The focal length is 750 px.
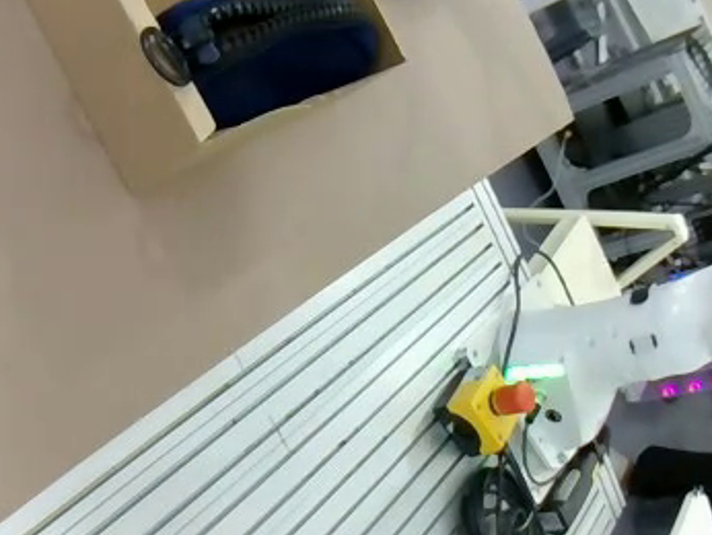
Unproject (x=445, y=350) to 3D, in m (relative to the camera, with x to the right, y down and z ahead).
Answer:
(0.108, 0.099, 0.894)

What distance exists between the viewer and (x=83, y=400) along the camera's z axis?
16.54 inches

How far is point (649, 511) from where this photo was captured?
2486 mm

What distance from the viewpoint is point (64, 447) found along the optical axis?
0.40 m

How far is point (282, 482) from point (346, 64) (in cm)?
38.1

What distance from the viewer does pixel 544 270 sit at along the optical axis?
112.3 cm

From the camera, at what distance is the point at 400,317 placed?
2.791 feet

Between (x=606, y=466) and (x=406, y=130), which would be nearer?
(x=406, y=130)

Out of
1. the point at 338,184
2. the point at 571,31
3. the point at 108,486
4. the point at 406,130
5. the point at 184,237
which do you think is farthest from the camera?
the point at 571,31

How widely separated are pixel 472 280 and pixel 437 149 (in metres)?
0.27

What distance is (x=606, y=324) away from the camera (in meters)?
0.87

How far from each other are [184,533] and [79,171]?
0.32 metres

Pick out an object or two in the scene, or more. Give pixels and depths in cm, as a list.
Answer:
- box (124, 68): 43.4 cm

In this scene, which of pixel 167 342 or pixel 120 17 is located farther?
pixel 167 342

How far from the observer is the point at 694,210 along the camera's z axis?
2.36 m

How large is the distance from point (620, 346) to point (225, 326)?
0.53 meters

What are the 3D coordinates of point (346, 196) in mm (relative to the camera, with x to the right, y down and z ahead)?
(-7, -60, 630)

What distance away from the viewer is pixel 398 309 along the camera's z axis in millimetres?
855
